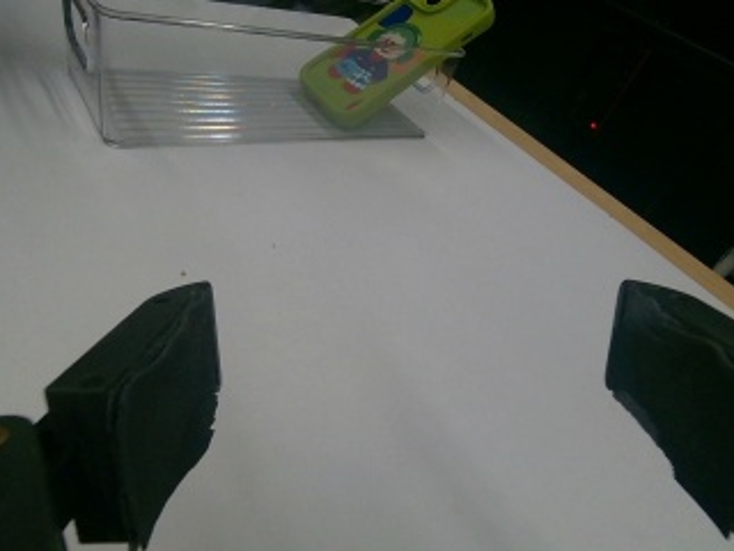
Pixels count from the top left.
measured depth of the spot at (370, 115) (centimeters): 37.2
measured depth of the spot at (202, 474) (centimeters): 16.4
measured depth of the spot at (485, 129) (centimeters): 47.8
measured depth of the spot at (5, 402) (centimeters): 16.1
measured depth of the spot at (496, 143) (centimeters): 46.2
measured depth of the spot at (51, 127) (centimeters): 27.3
